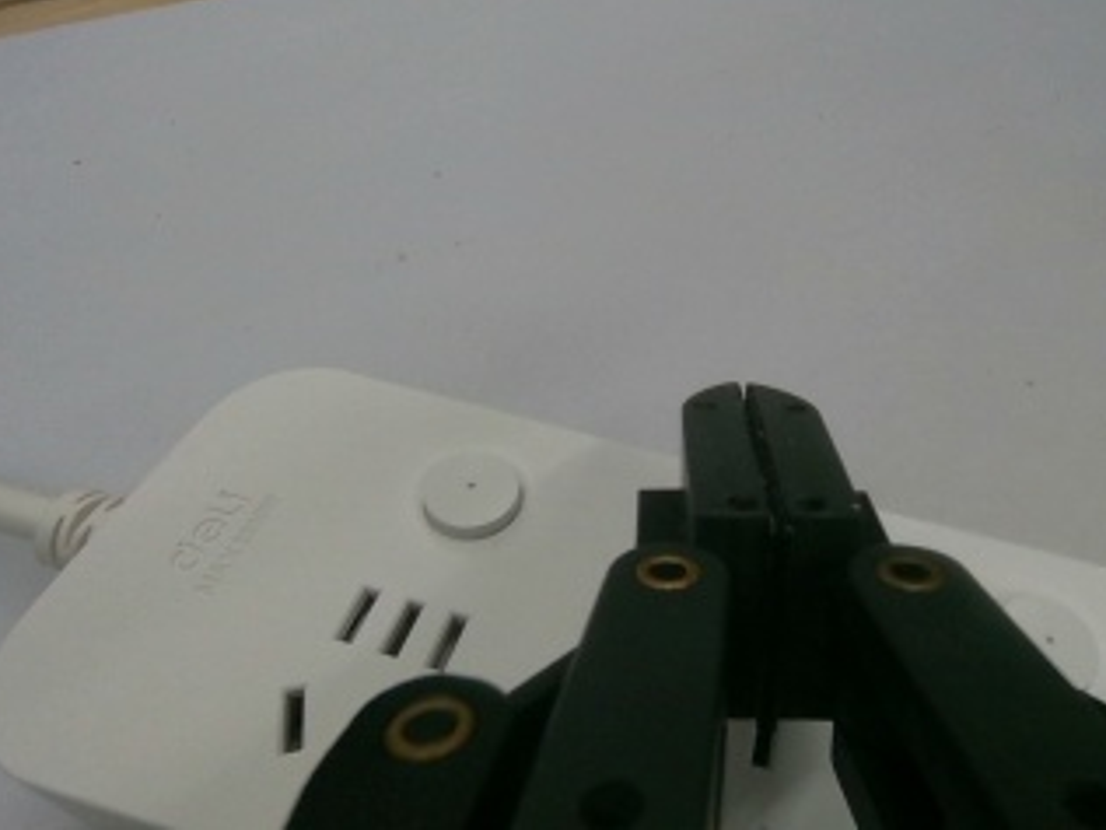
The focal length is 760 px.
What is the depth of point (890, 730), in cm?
6.2
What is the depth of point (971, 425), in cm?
17.2
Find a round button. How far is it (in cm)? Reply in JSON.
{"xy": [470, 492], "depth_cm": 11.1}
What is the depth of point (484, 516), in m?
0.108
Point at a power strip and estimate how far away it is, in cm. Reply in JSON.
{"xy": [369, 537], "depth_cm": 10.6}
